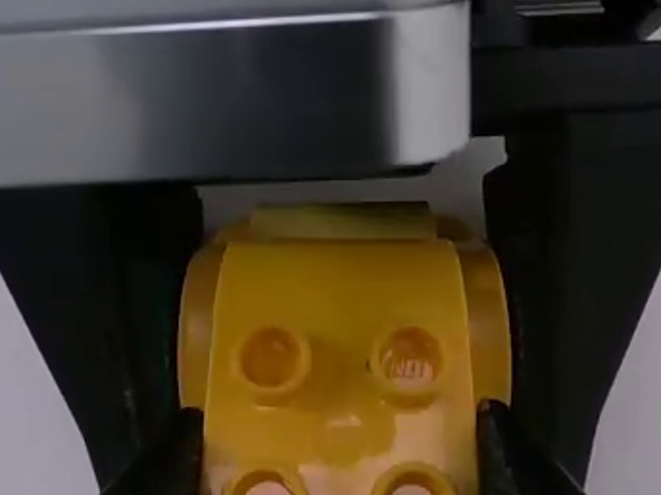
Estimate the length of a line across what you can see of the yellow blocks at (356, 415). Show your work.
True span ≈ 3.1 cm
Opposite edges: (204, 415), (477, 415)
Span in the image = 477 − 204 = 273 px
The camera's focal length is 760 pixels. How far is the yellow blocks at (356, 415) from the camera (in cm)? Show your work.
Depth = focal length × true span ÷ span in the image = 760 × 3.1 ÷ 273 = 8.6 cm
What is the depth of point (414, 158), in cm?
6.3
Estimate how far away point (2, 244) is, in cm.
10.4
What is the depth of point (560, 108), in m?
0.099
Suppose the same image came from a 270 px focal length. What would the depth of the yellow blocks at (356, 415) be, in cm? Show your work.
Depth = focal length × true span ÷ span in the image = 270 × 3.1 ÷ 273 = 3.1 cm
